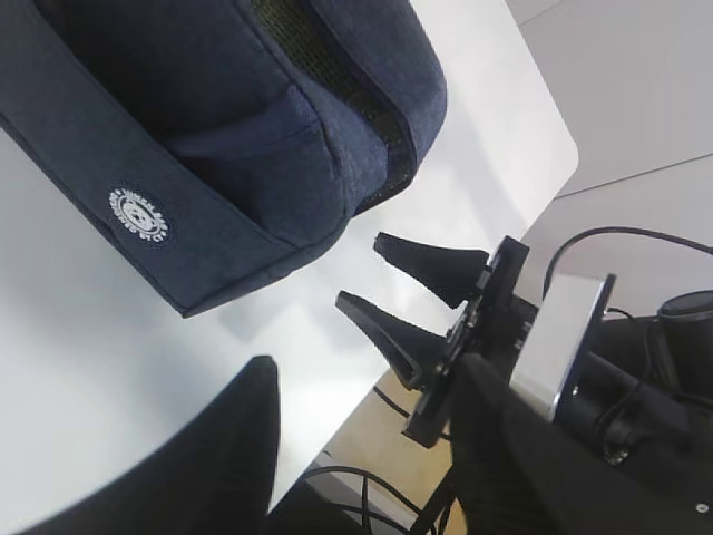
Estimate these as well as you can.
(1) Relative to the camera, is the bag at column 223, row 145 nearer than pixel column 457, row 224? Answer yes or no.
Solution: yes
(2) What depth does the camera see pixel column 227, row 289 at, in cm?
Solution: 32.3 centimeters
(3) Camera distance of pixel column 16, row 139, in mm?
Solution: 319 millimeters
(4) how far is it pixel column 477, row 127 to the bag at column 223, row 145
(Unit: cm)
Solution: 46.9 centimeters
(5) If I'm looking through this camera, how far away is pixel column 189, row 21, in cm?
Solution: 21.1 centimeters
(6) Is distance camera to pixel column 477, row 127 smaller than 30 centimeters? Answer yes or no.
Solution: no
